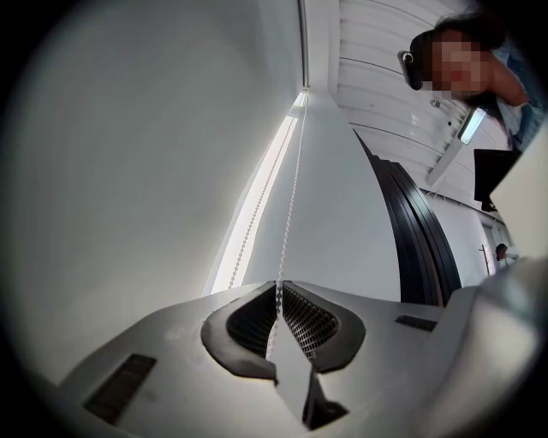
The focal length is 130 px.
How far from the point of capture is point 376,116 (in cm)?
105.8

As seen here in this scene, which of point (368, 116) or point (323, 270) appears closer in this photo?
point (323, 270)

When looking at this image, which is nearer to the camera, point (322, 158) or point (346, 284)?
point (346, 284)

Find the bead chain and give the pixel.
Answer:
(293, 193)

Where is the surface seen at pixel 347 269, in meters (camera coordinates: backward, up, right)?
(-0.137, -0.060, 0.084)

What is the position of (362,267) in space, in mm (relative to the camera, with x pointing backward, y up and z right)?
(-134, -59, 104)

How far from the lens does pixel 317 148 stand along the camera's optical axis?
0.908 feet

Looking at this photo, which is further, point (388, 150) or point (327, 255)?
point (388, 150)

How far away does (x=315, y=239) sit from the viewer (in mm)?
162

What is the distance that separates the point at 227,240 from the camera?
17.6 centimetres

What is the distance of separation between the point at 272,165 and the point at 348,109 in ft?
5.461

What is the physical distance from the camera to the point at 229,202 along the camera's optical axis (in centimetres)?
19.8

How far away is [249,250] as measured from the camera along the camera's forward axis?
16.4cm

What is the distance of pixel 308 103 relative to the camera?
0.544 metres

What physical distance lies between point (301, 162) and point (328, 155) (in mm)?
68

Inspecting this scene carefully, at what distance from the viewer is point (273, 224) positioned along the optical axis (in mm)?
180

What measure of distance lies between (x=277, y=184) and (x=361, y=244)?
0.160 metres

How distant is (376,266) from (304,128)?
401 millimetres
